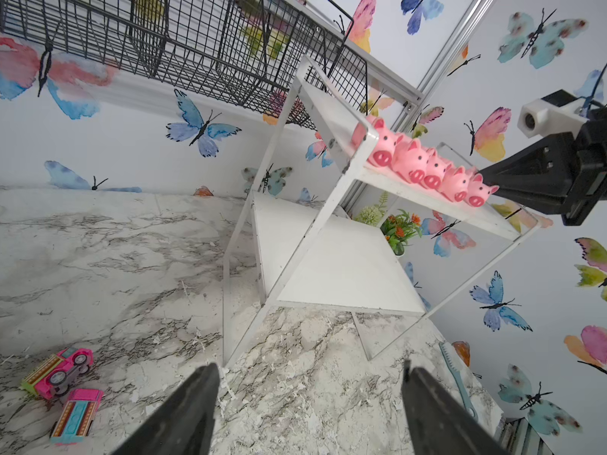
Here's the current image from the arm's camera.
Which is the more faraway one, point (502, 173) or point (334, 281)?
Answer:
Point (334, 281)
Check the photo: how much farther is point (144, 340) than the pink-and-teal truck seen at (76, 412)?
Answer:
9.8 centimetres
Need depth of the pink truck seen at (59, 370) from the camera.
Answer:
26.9 centimetres
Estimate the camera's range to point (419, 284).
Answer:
78.3 centimetres
